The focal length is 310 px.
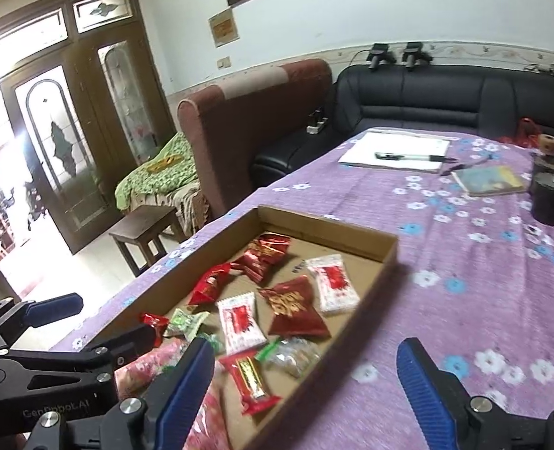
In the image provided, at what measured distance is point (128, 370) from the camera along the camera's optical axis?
23.8 cm

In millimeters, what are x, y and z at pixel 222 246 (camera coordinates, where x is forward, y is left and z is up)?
(386, 70, -26)

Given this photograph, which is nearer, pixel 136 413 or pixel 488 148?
pixel 136 413

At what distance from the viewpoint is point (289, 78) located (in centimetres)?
155.9

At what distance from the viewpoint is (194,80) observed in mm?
2760

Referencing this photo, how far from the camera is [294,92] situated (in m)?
1.597

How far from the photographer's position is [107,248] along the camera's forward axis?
8.028ft

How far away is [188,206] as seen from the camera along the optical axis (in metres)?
1.716

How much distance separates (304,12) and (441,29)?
2.918 feet

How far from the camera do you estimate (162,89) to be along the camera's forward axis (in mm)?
3078

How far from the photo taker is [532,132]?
0.794 meters

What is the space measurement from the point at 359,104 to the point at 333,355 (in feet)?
5.055

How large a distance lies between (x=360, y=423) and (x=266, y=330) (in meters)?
0.124

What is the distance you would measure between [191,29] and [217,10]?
1.368 feet

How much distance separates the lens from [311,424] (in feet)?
0.615

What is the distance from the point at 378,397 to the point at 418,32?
176.5cm

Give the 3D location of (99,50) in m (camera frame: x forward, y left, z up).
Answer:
(2.399, 1.835, 1.823)

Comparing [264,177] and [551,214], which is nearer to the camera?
[551,214]

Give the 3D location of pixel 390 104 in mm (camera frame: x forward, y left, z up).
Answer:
(1394, -552, 619)

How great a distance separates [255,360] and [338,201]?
27.6 cm

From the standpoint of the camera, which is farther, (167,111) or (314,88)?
(167,111)

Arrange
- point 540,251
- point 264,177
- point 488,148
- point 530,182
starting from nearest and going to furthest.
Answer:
point 540,251, point 530,182, point 488,148, point 264,177

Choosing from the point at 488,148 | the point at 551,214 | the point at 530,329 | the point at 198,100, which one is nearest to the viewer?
the point at 530,329
